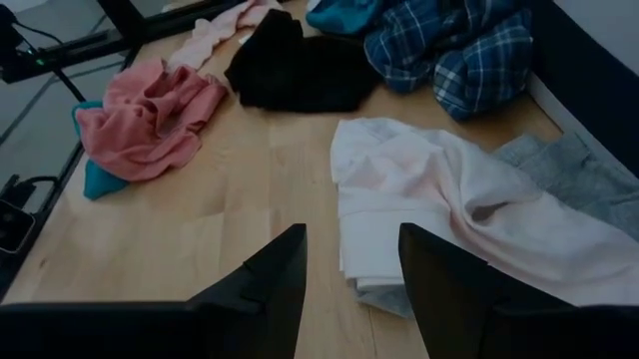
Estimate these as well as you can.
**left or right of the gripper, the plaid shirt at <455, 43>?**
Right.

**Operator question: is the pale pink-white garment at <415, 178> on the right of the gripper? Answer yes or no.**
Yes.

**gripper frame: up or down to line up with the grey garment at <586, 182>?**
Down.

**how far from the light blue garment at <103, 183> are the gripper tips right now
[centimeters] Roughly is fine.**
33 cm.

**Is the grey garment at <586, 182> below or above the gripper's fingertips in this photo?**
Above.

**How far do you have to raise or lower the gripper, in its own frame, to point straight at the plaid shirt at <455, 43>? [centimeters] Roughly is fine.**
7 cm up.

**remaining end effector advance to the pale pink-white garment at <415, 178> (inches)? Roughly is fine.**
4 in.

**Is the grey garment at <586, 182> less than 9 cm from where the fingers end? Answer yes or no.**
No.

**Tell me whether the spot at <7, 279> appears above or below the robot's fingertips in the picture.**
Below.

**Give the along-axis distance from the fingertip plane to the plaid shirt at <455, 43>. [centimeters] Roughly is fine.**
23 cm.

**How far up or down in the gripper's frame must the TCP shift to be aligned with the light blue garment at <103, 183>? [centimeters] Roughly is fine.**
7 cm down.

